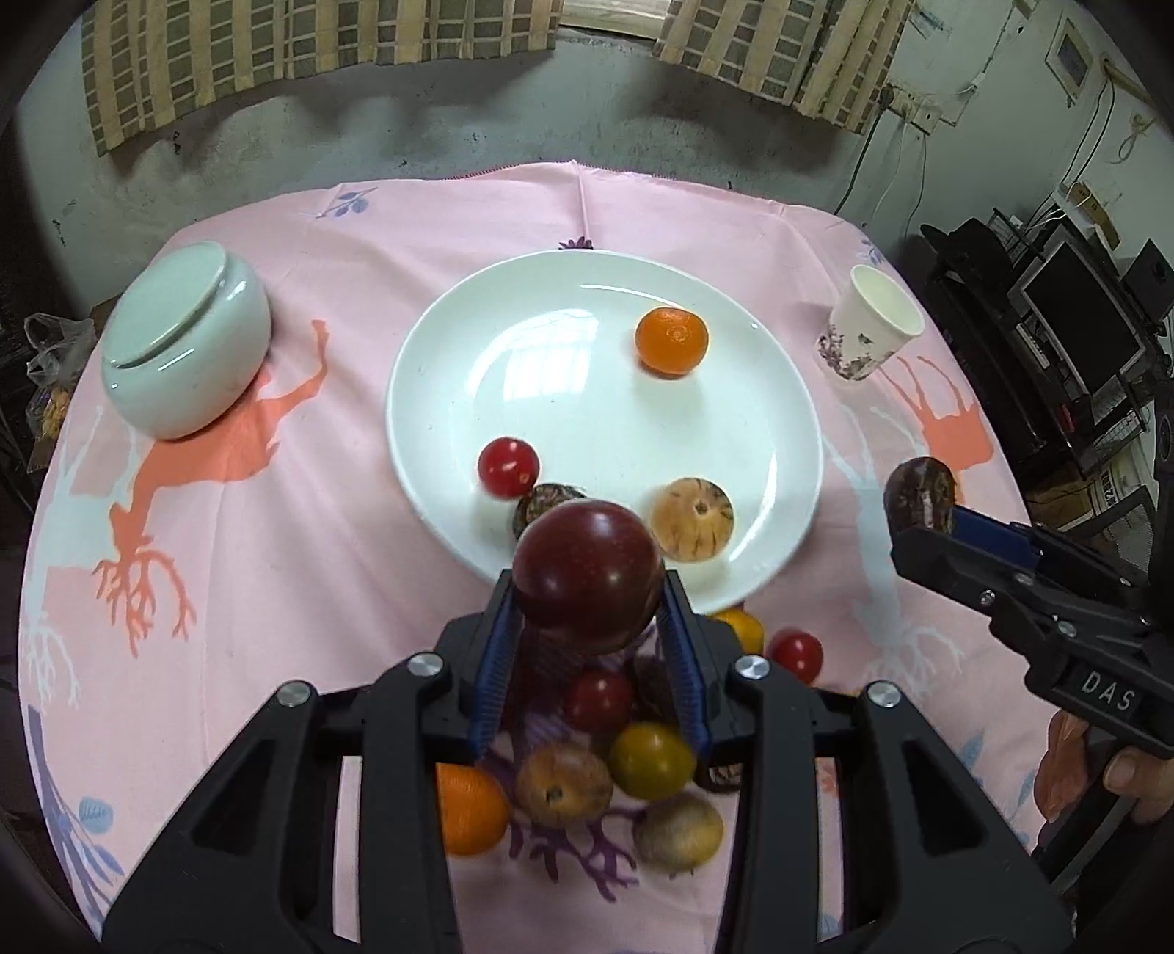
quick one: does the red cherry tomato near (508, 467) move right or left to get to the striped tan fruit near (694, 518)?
right
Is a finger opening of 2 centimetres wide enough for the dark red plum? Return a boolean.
false
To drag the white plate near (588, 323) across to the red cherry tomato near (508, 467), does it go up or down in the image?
down
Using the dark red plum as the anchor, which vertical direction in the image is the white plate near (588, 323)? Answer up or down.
up
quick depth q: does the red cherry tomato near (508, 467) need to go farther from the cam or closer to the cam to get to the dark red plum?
closer
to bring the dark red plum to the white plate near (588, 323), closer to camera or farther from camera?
farther
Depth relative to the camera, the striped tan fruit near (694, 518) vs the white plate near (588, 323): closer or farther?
closer
